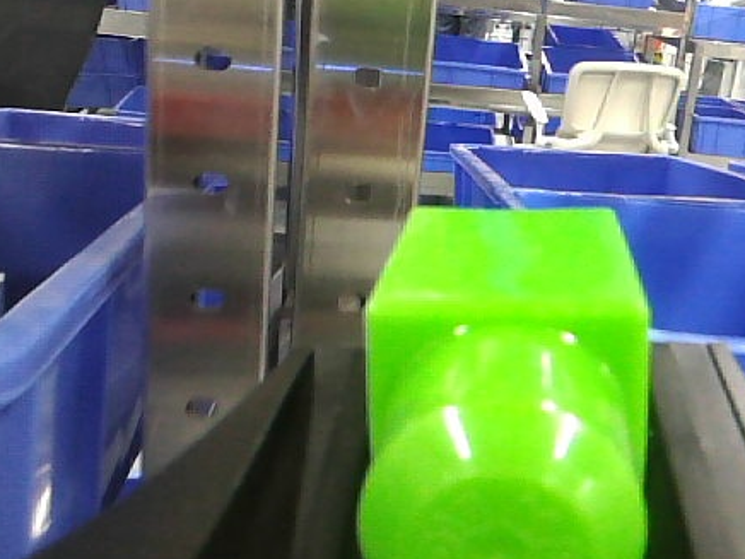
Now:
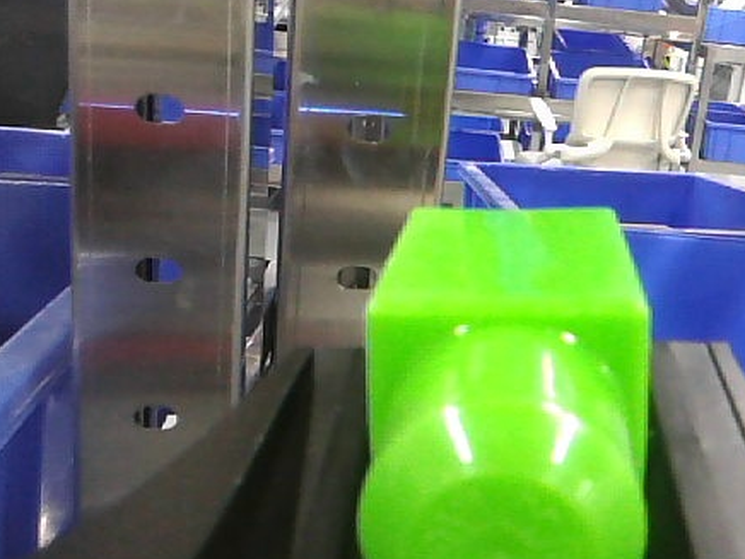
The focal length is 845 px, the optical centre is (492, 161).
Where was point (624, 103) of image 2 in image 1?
[613, 96]
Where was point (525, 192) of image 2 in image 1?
[514, 171]
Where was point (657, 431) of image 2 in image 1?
on the gripper
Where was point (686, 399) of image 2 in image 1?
on the gripper
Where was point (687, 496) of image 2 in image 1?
on the gripper
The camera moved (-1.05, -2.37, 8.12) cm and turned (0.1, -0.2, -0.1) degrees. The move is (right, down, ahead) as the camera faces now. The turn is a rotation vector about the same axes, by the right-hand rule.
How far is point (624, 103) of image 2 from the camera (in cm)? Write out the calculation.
In image 1: (613, 96)
Lens distortion: small
With the camera's turn undone = (613, 96) rotated by (-0.1, 0.2, 0.1) degrees = (616, 98)
Parallax in x = 616 - 624 = -8 px, too small to triangulate
Depth by eye ~ 263.3 cm
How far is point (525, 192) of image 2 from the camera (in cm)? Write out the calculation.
In image 1: (514, 171)
Lens distortion: small
With the camera's turn undone = (514, 171) rotated by (-0.1, 0.2, 0.1) degrees = (517, 173)
Parallax in y = 173 - 192 = -19 px
Pixels from centre = 173 - 161 = 12 px
Depth = (focal length * move down - pixels from centre * move ahead) / parallax = (845 * (-2.37) - 12 * 8.12) / (-19) = (-2002.65 - 97.44) / (-19) = -2100.09 / (-19) = 110.5 cm
